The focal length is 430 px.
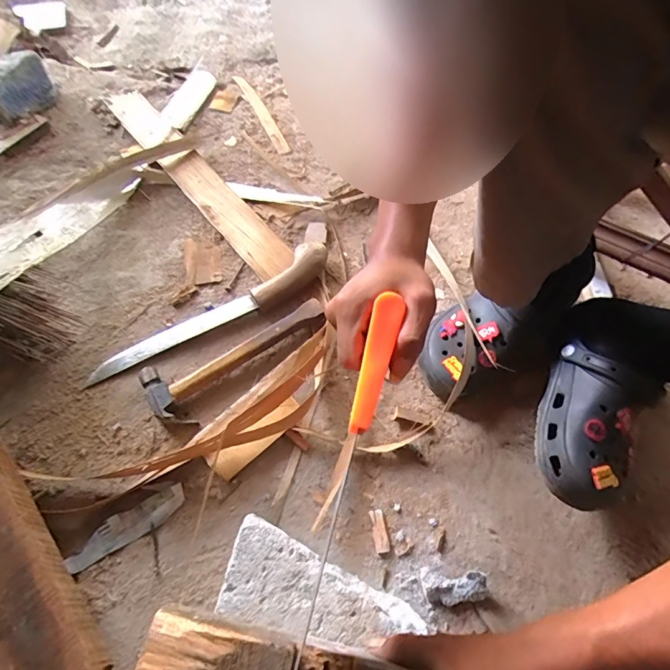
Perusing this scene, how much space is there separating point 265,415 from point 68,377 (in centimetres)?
27.2

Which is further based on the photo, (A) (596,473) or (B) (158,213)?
(B) (158,213)

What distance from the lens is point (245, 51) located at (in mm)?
1030

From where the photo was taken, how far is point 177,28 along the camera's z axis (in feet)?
3.616

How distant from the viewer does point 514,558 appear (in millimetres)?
449

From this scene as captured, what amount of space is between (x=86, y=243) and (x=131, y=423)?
1.007 feet

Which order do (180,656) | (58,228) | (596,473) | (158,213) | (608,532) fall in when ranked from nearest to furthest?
1. (180,656)
2. (596,473)
3. (608,532)
4. (58,228)
5. (158,213)

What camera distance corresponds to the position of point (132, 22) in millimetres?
1132

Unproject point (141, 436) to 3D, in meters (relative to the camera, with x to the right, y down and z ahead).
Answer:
(-0.230, 0.120, 0.515)

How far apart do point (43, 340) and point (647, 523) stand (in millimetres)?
754

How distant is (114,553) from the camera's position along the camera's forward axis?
17.75 inches

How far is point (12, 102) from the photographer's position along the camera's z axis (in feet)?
2.532

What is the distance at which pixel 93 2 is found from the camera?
117.1 cm

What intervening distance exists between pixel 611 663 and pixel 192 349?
505 millimetres

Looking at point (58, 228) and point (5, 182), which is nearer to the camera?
point (58, 228)

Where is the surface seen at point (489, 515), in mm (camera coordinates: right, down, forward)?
(168, 197, 471)

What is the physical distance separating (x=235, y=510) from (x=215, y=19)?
1215 mm

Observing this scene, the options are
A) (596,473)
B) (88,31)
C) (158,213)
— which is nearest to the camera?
(596,473)

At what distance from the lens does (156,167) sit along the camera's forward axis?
741 millimetres

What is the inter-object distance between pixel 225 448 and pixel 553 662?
13.76 inches

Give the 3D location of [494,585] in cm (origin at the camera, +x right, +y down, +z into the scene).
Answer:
(16.1, 25.2, 43.7)

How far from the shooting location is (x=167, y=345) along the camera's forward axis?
1.887ft

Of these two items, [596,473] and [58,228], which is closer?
[596,473]
